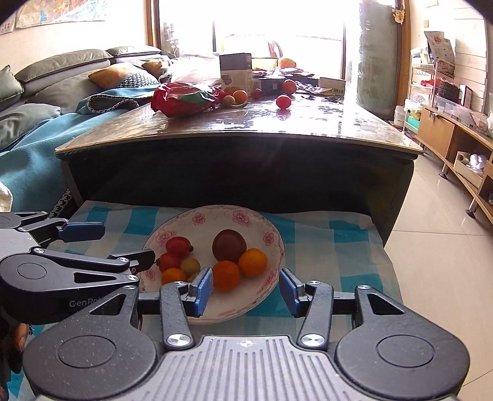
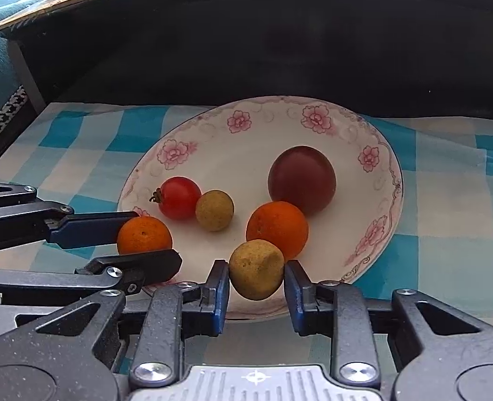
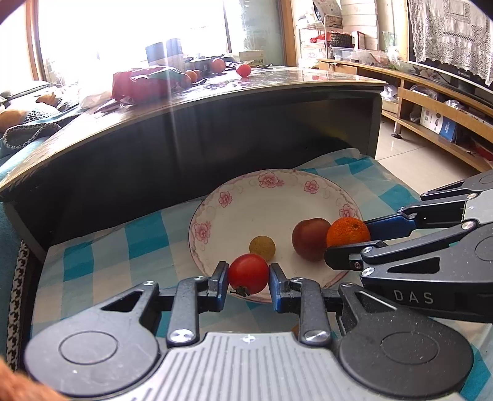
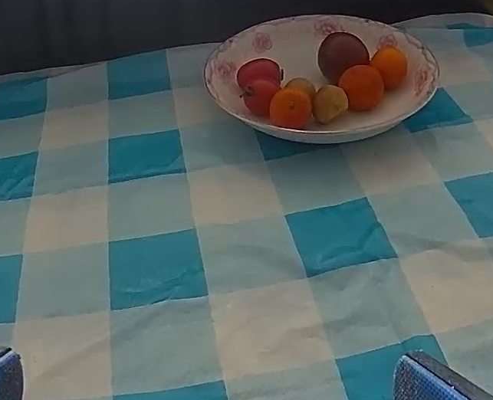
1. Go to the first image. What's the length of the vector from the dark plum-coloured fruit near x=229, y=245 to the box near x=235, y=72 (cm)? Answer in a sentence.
distance from the dark plum-coloured fruit near x=229, y=245 to the box near x=235, y=72 is roughly 47.3 centimeters
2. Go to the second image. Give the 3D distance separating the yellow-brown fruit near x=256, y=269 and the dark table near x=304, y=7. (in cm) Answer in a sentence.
The dark table near x=304, y=7 lies at a distance from the yellow-brown fruit near x=256, y=269 of about 18.7 centimeters.
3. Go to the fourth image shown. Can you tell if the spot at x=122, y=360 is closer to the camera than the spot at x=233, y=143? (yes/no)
Yes.
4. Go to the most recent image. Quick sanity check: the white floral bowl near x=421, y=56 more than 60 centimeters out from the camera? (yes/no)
No.
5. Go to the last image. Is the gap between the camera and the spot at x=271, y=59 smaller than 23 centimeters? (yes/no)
No.
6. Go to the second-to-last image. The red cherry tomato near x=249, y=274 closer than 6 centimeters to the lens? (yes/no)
No.
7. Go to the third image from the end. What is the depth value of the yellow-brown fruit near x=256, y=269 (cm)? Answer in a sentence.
Measured from the camera, the yellow-brown fruit near x=256, y=269 is 13.1 centimeters away.
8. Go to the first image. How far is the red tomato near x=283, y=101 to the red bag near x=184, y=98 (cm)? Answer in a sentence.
Measured point to point, the red tomato near x=283, y=101 and the red bag near x=184, y=98 are 17.4 centimeters apart.
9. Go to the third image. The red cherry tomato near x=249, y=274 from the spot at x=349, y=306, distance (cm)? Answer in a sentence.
The direct distance between the red cherry tomato near x=249, y=274 and the spot at x=349, y=306 works out to 6.8 centimeters.
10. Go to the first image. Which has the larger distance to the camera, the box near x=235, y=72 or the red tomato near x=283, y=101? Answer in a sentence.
Of the box near x=235, y=72 and the red tomato near x=283, y=101, the one sitting further away is the box.
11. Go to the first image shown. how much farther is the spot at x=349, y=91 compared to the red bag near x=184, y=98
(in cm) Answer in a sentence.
From the camera, the spot at x=349, y=91 is more distant than the red bag near x=184, y=98 by 181.9 centimeters.
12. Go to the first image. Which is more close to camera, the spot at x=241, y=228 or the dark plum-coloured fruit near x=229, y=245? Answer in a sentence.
From the camera's viewpoint, the closer of the spot at x=241, y=228 and the dark plum-coloured fruit near x=229, y=245 is the dark plum-coloured fruit near x=229, y=245.
